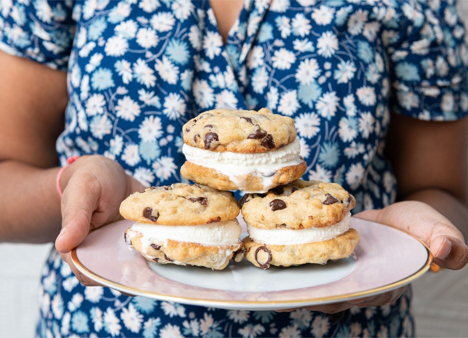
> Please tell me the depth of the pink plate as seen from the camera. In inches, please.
16.2 inches
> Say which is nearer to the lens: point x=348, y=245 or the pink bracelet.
point x=348, y=245
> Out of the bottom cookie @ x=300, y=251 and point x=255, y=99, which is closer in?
the bottom cookie @ x=300, y=251
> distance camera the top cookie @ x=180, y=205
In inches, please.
16.9 inches
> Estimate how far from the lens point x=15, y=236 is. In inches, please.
22.8 inches
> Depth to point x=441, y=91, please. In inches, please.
23.3 inches
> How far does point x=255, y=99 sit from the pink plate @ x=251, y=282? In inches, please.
7.6 inches
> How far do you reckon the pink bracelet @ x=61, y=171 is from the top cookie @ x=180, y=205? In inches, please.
5.6 inches
